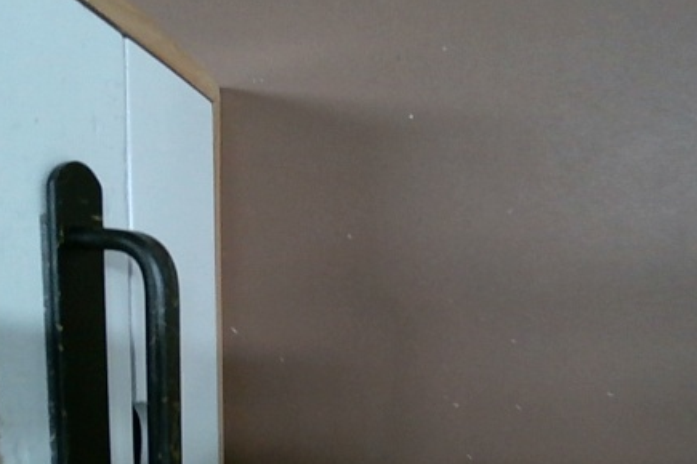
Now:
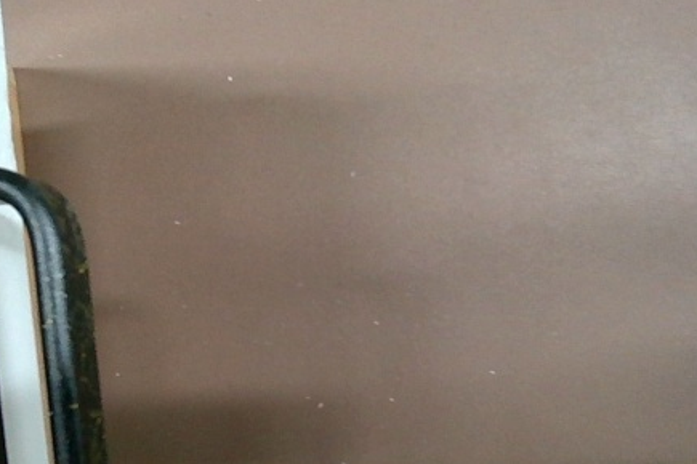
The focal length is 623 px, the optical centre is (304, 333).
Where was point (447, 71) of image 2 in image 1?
[605, 131]
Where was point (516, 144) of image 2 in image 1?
[657, 202]
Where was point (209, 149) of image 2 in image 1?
[383, 176]
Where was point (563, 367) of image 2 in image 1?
[671, 397]
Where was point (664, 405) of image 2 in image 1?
out of view
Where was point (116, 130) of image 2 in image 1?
[303, 150]
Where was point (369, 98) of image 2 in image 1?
[531, 147]
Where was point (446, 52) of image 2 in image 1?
[606, 114]
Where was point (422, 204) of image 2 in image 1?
[566, 244]
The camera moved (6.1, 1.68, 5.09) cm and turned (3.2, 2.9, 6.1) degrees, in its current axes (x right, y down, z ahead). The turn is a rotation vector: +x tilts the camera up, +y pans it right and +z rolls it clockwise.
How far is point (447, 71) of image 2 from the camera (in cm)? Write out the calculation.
Match in image 1: (605, 131)
Lens distortion: small
Corrected for the turn = (605, 131) rotated by (-3.2, -2.9, -6.1) degrees = (542, 145)
Shift in x = 542 - 447 = 95 px
Pixels from centre = 542 - 304 = 238 px
Depth = (focal length × move right - pixels from centre × move ahead) / shift = (623 × 6.1 - 238 × 5.09) / 95 = (3800.3 - 1211.42) / 95 = 2588.88 / 95 = 27.3 cm
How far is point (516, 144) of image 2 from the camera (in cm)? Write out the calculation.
Match in image 1: (657, 202)
Lens distortion: small
Corrected for the turn = (657, 202) rotated by (-3.2, -2.9, -6.1) degrees = (599, 207)
Shift in x = 599 - 516 = 83 px
Pixels from centre = 599 - 304 = 295 px
Depth = (focal length × move right - pixels from centre × move ahead) / shift = (623 × 6.1 - 295 × 5.09) / 83 = (3800.3 - 1501.55) / 83 = 2298.75 / 83 = 27.7 cm
